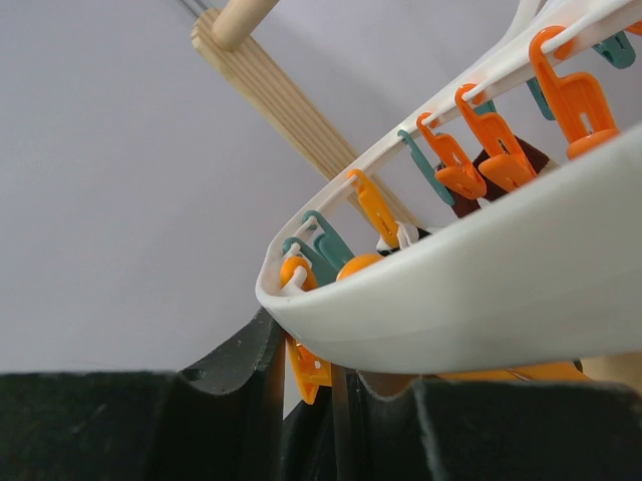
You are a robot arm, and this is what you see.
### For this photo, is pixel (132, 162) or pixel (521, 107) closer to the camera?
Pixel (521, 107).

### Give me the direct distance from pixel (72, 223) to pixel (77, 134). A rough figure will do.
0.15 m.

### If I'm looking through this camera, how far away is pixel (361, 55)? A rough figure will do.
0.59 m.

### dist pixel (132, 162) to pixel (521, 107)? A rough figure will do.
0.61 m.

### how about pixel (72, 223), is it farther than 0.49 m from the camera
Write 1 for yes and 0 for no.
1

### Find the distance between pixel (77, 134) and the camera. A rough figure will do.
0.64 m.

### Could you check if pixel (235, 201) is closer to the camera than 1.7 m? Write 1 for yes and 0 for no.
1

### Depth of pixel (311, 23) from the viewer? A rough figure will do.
0.60 m.

